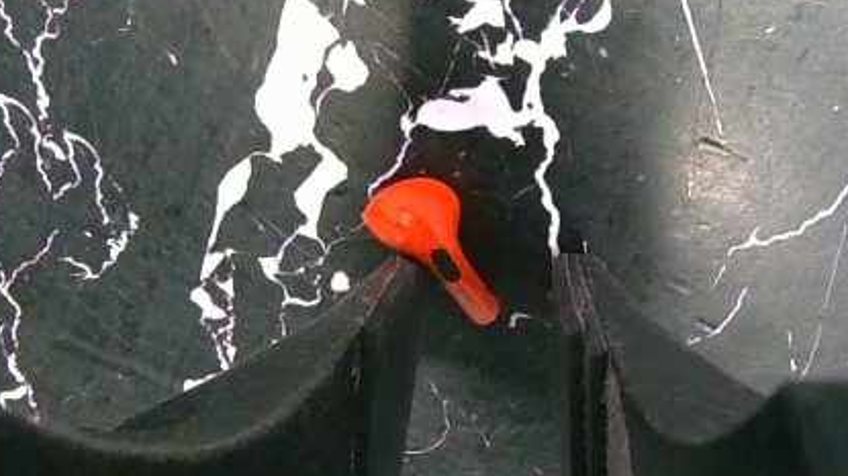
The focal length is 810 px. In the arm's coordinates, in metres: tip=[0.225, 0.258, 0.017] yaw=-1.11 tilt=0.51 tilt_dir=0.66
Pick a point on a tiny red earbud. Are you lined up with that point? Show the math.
Tiny red earbud: pixel (411, 213)
Spot straight below the gripper: (485, 267)
Gap right in the picture ~ -0.011 m
Gap up in the picture ~ 0.013 m
Picture right, in the arm's axes = (cos(yaw), sin(yaw)) = (cos(-1.11), sin(-1.11)) = (0.445, -0.896)
Picture up, in the arm's axes = (-sin(yaw), cos(yaw)) = (0.896, 0.445)
Move = gap right * picture right + gap up * picture up = -0.011 * (0.445, -0.896) + 0.013 * (0.896, 0.445) = (0.007, 0.016) m
Target = tip + move = (0.225, 0.258) + (0.007, 0.016) = (0.232, 0.274) m
Distance to move = sqrt(0.007**2 + 0.016**2) = 0.017 m
Lined up (within 0.02 m)? 0.017 < 0.02, so yes
